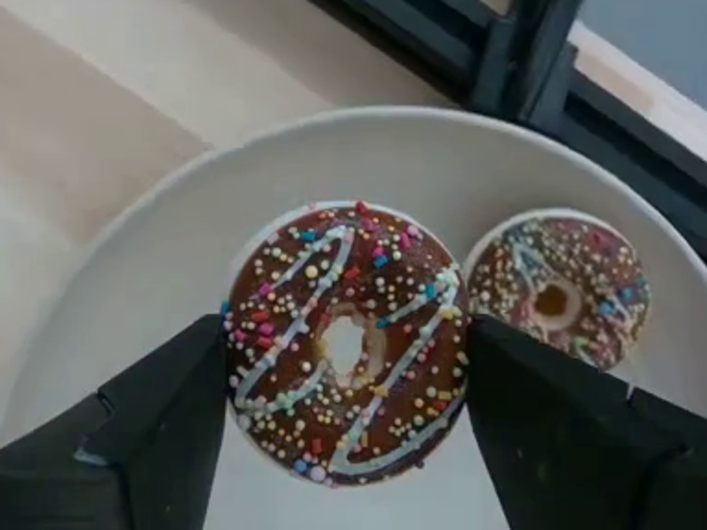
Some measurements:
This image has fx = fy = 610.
Input: Work out whether the chocolate-iced sprinkled toy donut at column 346, row 263 or the white plate at column 447, row 165 is the more distant one.
Output: white plate
Input: Do you know how wide the chocolate-iced sprinkled toy donut at column 346, row 263 is? (Unit: inches)
Output: 1.5
